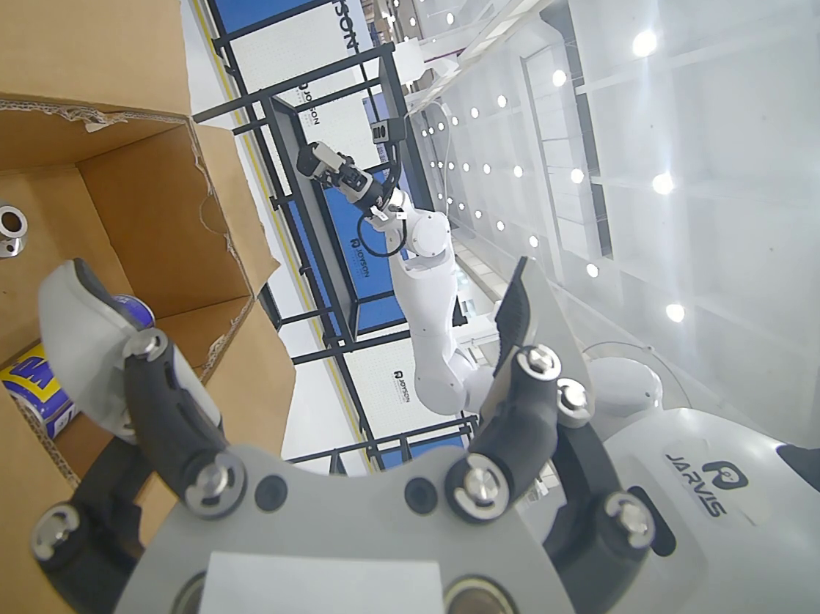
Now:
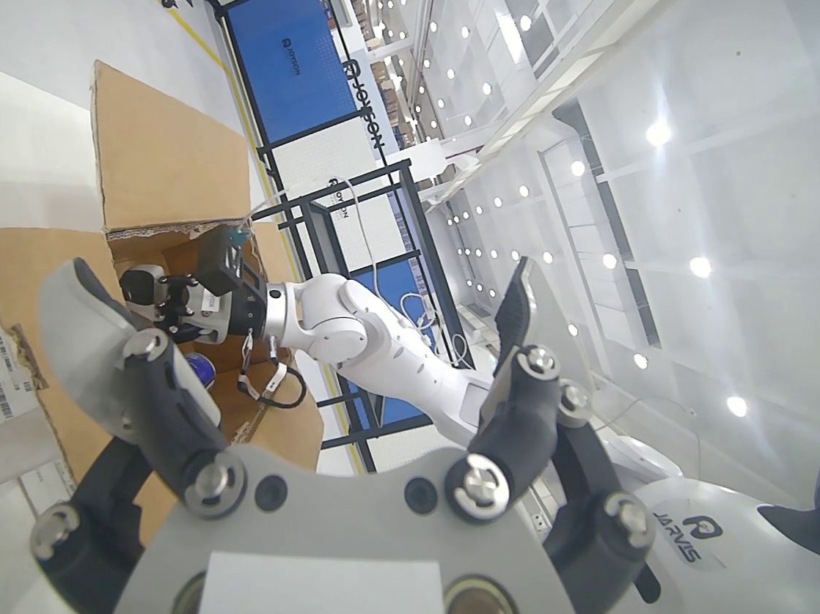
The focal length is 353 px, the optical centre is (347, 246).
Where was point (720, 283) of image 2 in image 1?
[678, 201]
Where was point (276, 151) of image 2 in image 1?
[234, 43]
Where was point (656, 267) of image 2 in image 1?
[619, 183]
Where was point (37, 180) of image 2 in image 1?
out of view
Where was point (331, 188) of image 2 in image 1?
[297, 80]
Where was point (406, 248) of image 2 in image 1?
[381, 158]
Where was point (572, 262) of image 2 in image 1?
[541, 177]
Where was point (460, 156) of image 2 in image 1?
[440, 60]
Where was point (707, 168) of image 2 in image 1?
[687, 85]
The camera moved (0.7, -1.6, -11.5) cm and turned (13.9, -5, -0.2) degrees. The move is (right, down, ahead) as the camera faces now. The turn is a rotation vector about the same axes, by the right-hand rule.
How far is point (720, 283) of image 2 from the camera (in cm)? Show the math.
Same point in image 1: (678, 201)
Lens distortion: too large to triangulate
Depth ≈ 359.4 cm
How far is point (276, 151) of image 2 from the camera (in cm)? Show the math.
Same point in image 1: (234, 43)
Lens distortion: small
Without the rotation = (234, 43) rotated by (-13.9, 5, 0.2) degrees = (277, 148)
Parallax in y = 148 - 151 = -3 px, too small to triangulate
Depth ≈ 337.4 cm
